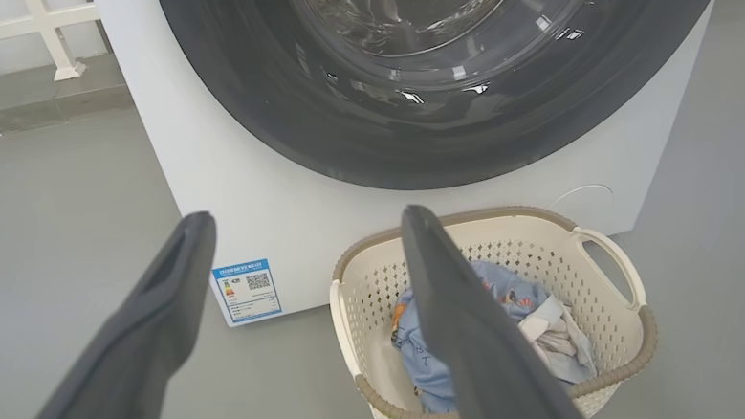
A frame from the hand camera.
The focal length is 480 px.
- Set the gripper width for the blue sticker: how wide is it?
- 6.1 cm
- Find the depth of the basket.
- 55.5 cm
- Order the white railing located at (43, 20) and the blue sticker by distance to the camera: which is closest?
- the blue sticker
